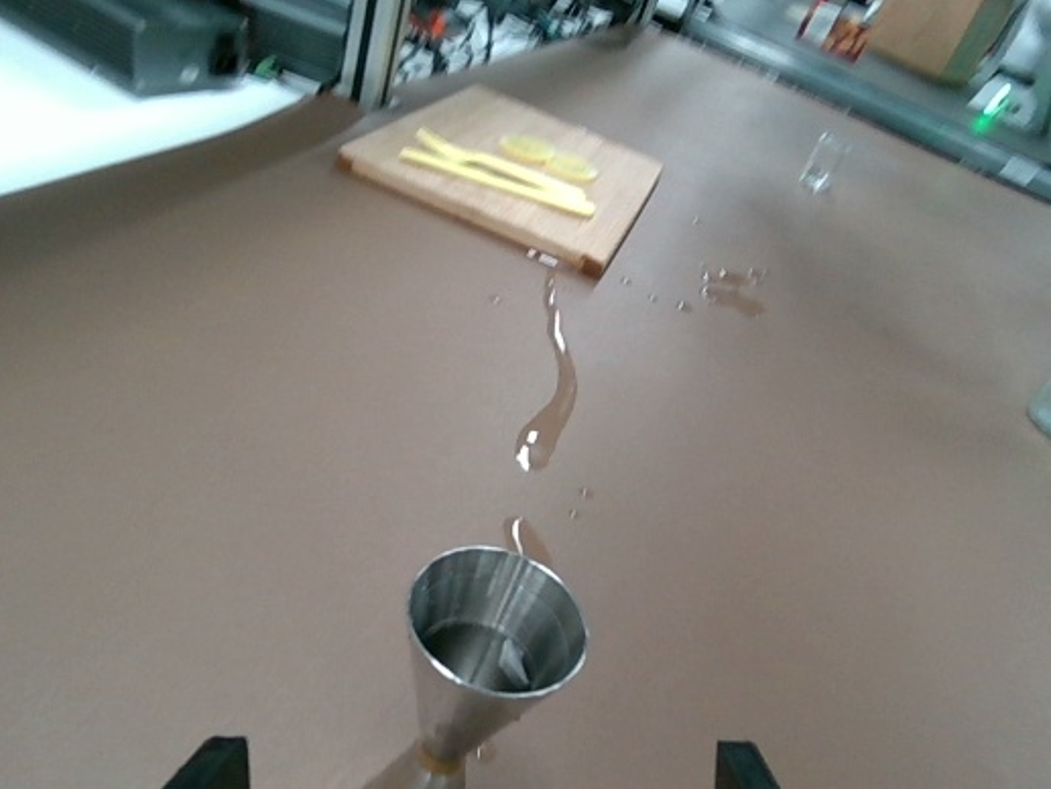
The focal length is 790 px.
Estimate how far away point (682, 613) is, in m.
0.38
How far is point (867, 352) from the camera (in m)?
0.71
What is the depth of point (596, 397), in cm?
50.6
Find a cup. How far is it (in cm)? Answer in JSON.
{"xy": [828, 153], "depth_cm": 130.1}
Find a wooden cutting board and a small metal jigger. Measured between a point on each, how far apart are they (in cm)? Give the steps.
Wooden cutting board: pixel (476, 116), depth ≈ 80.4 cm
Small metal jigger: pixel (499, 631), depth ≈ 22.8 cm
Gap in the image plane ≈ 40.2 cm
Depth gap = 80.4 − 22.8 = 57.6 cm
Total distance = √(gap in the image plane² + depth gap²) = √(40.2² + 57.6²) = 70.2 cm
